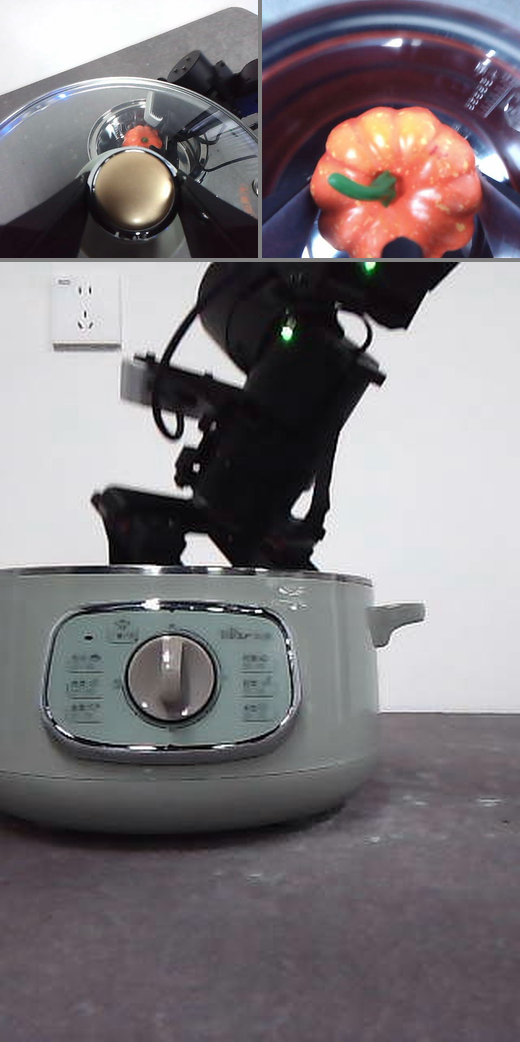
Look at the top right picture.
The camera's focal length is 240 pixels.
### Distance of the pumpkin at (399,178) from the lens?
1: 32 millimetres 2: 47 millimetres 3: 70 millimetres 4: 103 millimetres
4

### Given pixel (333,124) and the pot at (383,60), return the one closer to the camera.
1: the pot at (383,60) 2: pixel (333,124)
1

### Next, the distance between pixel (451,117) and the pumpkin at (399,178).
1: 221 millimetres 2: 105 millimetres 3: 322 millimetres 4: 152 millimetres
2

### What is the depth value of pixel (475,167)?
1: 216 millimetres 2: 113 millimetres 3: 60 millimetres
2

